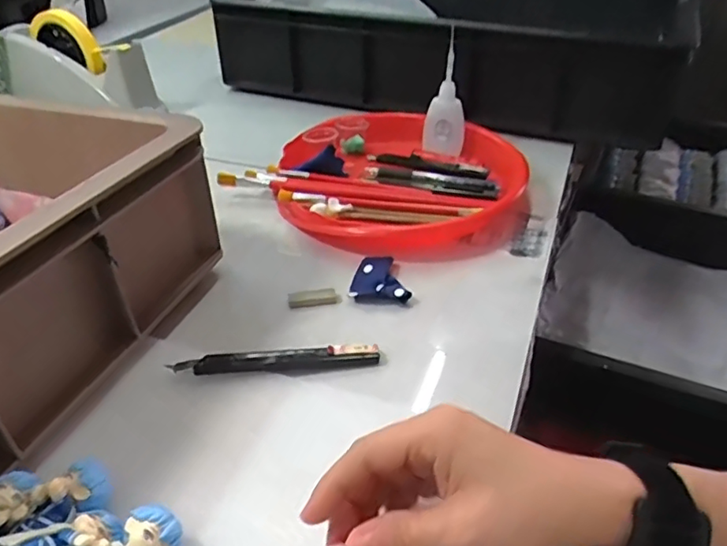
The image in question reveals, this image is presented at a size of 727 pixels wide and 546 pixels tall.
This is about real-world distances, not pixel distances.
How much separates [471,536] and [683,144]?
1.09 m

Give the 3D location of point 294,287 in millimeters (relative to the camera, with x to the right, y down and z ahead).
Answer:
(-54, 11, 468)

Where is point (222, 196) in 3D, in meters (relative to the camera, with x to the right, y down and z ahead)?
(-0.137, -0.074, 0.580)

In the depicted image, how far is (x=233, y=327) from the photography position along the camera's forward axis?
0.44m

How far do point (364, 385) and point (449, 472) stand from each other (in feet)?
0.44

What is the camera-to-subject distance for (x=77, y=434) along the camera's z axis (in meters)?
0.36

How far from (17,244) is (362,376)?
0.703ft

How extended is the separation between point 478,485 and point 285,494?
118 millimetres

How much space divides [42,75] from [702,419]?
2.730ft

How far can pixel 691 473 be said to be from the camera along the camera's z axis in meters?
0.28

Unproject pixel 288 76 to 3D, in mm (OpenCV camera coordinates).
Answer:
(-102, -265, 802)

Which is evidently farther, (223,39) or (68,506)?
(223,39)

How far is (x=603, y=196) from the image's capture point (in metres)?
0.87

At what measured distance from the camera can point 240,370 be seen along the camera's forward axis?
0.39 metres

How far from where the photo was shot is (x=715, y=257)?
32.94 inches

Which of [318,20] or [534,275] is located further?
[318,20]

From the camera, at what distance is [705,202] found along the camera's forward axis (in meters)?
1.01

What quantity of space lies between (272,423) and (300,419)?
1.7cm

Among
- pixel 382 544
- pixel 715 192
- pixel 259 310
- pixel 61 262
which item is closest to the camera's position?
pixel 382 544

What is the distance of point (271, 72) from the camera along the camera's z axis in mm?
808

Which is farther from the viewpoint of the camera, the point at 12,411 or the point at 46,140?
the point at 46,140

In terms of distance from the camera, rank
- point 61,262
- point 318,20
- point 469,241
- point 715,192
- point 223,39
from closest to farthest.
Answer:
point 61,262, point 469,241, point 318,20, point 223,39, point 715,192

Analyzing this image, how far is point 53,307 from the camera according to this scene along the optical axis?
1.105ft
